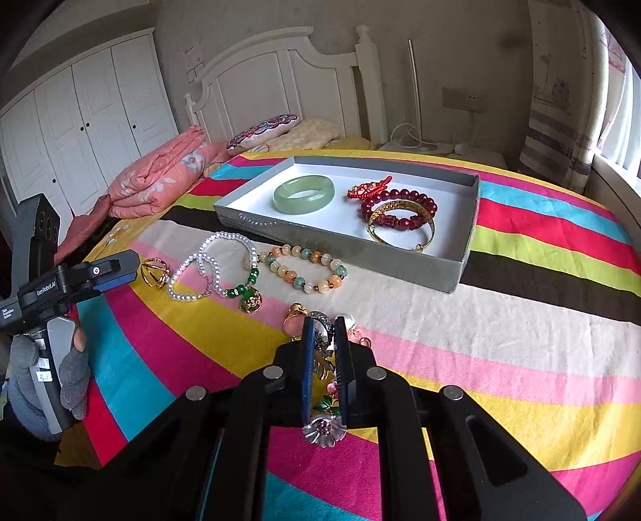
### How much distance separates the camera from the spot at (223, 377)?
The depth is 14.9 cm.

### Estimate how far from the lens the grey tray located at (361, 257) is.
Looks like 19.5 cm.

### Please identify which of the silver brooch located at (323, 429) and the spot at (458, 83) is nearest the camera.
Should be the silver brooch located at (323, 429).

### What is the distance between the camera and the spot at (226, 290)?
The depth is 20.7 cm.

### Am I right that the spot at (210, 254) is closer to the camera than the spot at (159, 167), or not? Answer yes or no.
yes

